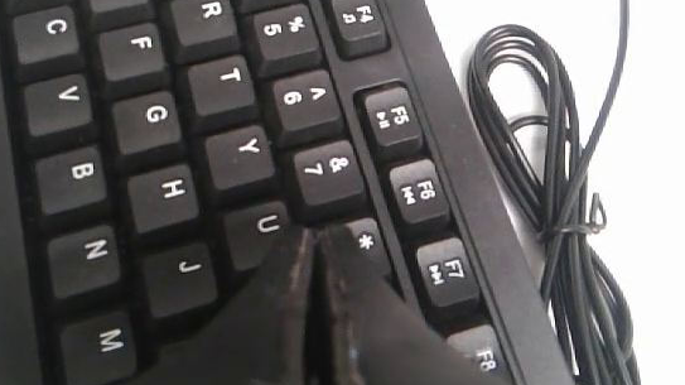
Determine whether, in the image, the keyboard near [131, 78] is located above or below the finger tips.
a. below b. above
b

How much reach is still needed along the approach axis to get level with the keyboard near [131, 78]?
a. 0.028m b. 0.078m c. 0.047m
c

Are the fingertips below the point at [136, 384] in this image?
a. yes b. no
b

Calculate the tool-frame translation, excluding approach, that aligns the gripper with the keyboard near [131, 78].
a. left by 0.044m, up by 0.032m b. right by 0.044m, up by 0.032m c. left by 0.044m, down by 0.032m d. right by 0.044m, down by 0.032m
a

